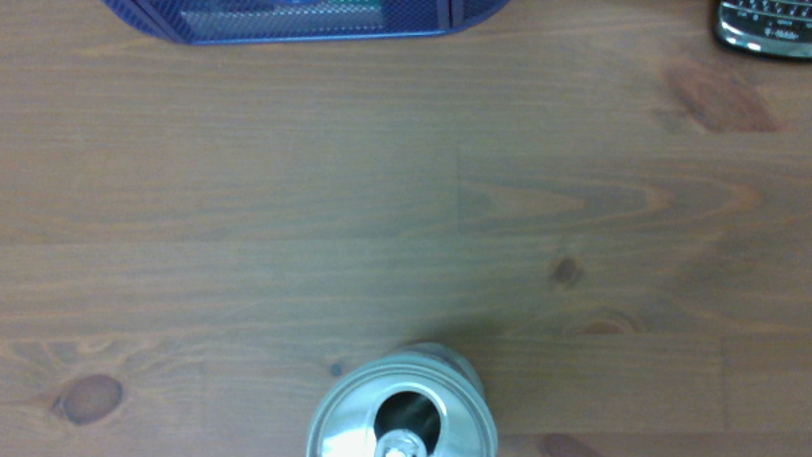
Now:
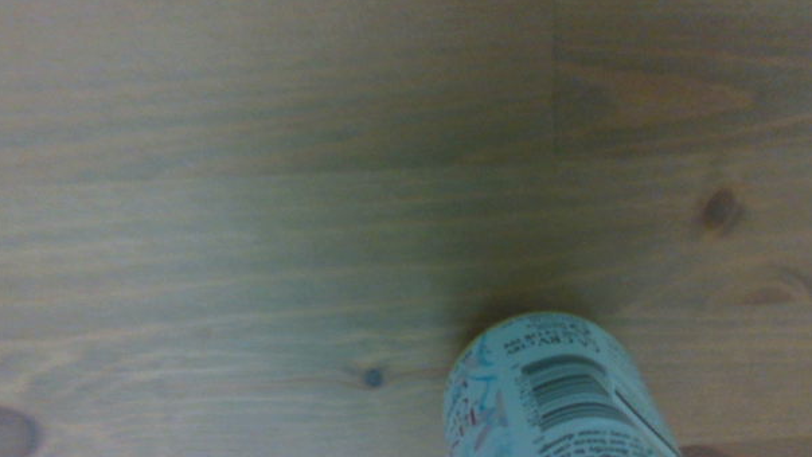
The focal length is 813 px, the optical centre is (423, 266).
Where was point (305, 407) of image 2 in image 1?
[294, 390]
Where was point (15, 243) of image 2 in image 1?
[134, 272]
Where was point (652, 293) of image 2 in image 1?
[524, 325]
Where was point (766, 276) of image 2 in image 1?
[601, 318]
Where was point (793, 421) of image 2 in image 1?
[631, 425]
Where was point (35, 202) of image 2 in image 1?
[149, 248]
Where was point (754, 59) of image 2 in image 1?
[580, 179]
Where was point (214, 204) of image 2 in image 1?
[250, 254]
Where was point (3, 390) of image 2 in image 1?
[112, 364]
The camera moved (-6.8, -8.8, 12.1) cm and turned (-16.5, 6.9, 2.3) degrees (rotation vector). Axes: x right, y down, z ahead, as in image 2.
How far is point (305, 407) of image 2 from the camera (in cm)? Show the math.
Match in image 1: (294, 390)
Lens distortion: small
Corrected for the turn = (294, 390) rotated by (16.5, -6.9, -2.3) degrees = (192, 161)
Disparity in y = 161 - 407 = -246 px
Pixels from centre = 161 - 266 = -105 px
Depth = (focal length × move down - pixels from centre × move ahead) / disparity = (813 × (-8.8) - (-105) × 12.1) / (-246) = (-7154.4 - (-1270.5)) / (-246) = -5883.9 / (-246) = 23.9 cm
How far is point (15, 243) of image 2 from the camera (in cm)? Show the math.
Match in image 1: (134, 272)
Lens distortion: small
Corrected for the turn = (134, 272) rotated by (16.5, -6.9, -2.3) degrees = (-1, 40)
Disparity in y = 40 - 243 = -203 px
Pixels from centre = 40 - 266 = -226 px
Depth = (focal length × move down - pixels from centre × move ahead) / disparity = (813 × (-8.8) - (-226) × 12.1) / (-203) = (-7154.4 - (-2734.6)) / (-203) = -4419.8 / (-203) = 21.8 cm
